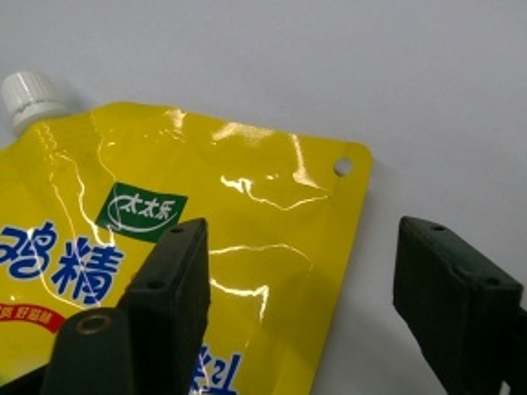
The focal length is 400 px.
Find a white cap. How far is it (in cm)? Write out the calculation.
Location: (30, 96)
Edge pixels: (7, 108), (52, 88)
Span in the image = √((52 − 7)² + (108 − 88)²) = 49 px
Real span ≈ 1.8 cm
Distance from the camera = focal length × real span / span in the image = 400 × 1.8 / 49 = 14.7 cm
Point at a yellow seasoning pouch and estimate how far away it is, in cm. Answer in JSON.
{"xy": [59, 211], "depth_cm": 14.7}
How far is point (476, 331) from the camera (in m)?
0.069
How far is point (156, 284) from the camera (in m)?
0.068
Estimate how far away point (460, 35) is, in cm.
16.8
